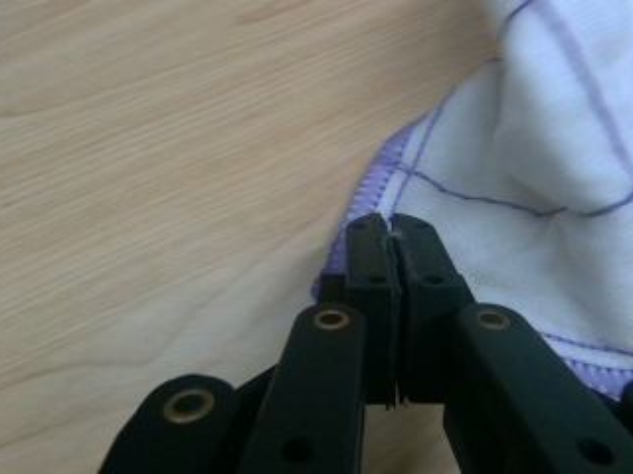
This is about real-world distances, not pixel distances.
spatial distance the spot at pixel [246, 366] to the spot at pixel [426, 366]: 5.0 cm
the spot at pixel [139, 158] vs the spot at pixel [537, 208] farther: the spot at pixel [139, 158]
camera-to-cloth at pixel [610, 168] distance: 9.1 cm
